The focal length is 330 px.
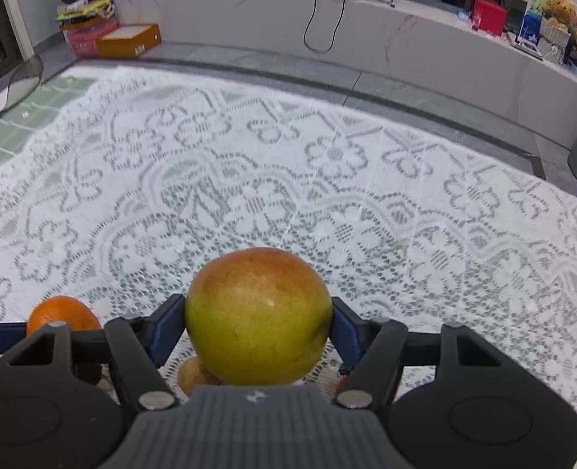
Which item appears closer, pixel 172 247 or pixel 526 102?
pixel 172 247

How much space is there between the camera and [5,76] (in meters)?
1.568

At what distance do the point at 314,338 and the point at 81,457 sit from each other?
87 mm

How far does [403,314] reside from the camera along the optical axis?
0.218 metres

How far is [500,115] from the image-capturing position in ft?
3.784

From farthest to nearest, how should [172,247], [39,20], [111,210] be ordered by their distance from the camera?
[39,20]
[111,210]
[172,247]

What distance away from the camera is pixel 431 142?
1.099 ft

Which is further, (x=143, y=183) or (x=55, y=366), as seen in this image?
(x=143, y=183)

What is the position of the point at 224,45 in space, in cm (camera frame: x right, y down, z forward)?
(-29.7, -91.6, 143.7)

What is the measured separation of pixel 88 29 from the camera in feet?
4.590

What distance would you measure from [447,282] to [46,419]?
0.249 metres

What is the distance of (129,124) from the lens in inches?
13.67

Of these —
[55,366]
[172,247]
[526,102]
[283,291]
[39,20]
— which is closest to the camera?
[55,366]

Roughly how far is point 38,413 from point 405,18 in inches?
55.41

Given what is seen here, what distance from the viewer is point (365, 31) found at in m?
1.149

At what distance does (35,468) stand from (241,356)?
0.079m

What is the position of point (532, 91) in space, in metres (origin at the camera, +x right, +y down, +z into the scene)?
(1.000, -0.551, 1.001)

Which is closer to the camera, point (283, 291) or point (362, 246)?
point (283, 291)

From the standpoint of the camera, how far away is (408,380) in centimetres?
18.8

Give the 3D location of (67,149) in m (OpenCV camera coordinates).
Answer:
(-0.253, -0.098, 0.320)

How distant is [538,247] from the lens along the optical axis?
0.829 ft

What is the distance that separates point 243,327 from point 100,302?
16.0 centimetres

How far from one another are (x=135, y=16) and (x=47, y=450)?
2029 mm
